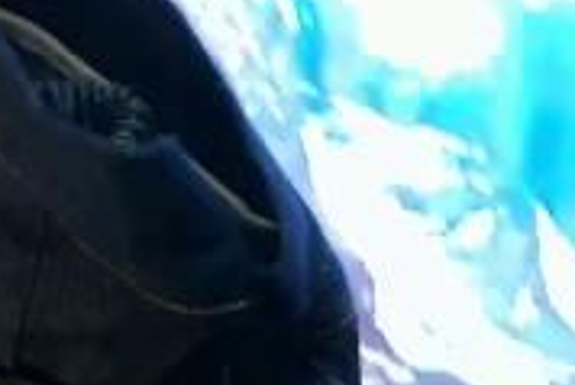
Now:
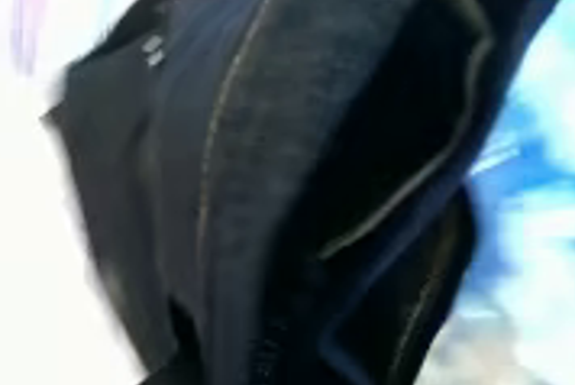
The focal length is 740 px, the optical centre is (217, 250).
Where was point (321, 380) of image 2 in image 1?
on the gripper
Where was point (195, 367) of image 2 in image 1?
on the gripper
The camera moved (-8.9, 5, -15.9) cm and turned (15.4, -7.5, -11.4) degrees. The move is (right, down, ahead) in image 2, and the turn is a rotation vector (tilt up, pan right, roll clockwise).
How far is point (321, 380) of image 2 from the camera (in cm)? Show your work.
In image 1: it moves with the camera, so can't triangulate
Depth ~ 13.4 cm
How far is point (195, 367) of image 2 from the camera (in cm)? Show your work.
In image 1: it moves with the camera, so can't triangulate
Depth ~ 13.9 cm
